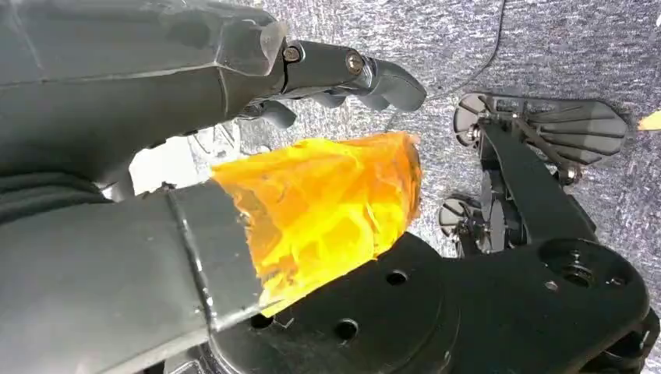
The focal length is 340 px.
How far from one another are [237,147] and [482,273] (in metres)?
1.038

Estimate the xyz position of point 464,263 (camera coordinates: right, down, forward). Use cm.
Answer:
(8.5, 5.0, 22.1)

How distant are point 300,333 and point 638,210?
0.647 metres

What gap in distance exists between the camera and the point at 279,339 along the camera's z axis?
0.130 metres

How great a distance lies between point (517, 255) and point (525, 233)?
61mm

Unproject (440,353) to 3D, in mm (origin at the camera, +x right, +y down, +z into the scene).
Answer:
(40, 64, 128)

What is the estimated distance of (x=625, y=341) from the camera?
19.7cm

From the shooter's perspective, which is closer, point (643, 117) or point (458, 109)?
point (643, 117)

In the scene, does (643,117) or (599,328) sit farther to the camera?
(643,117)

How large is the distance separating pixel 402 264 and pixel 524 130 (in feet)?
1.503

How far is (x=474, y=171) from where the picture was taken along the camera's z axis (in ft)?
2.233

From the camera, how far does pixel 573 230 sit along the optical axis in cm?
26.2

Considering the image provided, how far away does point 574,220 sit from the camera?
273 millimetres

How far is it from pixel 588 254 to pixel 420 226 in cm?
58.7

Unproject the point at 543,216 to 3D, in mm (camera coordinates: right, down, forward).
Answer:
(176, 24, 281)

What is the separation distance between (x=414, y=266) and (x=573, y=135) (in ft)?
1.701

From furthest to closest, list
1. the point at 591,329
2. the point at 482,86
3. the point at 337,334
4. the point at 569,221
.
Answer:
the point at 482,86 > the point at 569,221 > the point at 591,329 > the point at 337,334

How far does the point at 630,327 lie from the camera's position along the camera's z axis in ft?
0.601

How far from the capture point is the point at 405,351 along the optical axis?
124 millimetres

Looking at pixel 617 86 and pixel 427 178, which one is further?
pixel 427 178

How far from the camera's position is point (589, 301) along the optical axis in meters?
0.195

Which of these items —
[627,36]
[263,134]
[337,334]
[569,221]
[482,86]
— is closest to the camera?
[337,334]

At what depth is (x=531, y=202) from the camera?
0.302 meters
